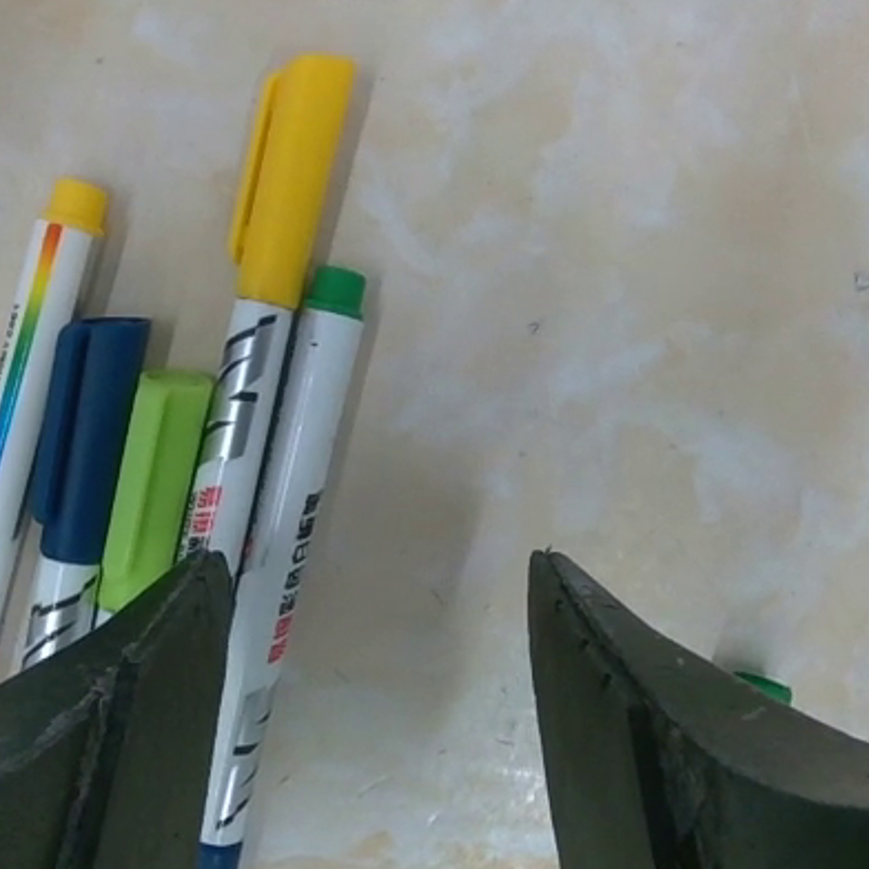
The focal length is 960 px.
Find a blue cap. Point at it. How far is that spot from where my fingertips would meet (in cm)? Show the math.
Where the fingertips would meet: at (372, 575), depth ≈ 14.9 cm
Blue cap: at (98, 344), depth ≈ 15.4 cm
Forward = object depth - fingertip depth = 15.4 - 14.9 = 0.5 cm
Right of the fingertips ≈ -4.4 cm
Down from the fingertips ≈ -3.6 cm
Distance = √(forward² + right² + down²) = √(0.5² + (-4.4)² + (-3.6)²) = 5.7 cm
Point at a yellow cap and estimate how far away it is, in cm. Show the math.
Position in the image: (307, 89)
Opposite edges: (256, 298), (314, 56)
Span in pixels = √((314 - 256)² + (298 - 56)²) = 249 px
Real span ≈ 4.0 cm
Distance = focal length × real span / span in pixels = 960 × 4.0 / 249 = 15.4 cm
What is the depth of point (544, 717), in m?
0.13
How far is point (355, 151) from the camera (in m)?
0.17
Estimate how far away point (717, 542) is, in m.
0.18
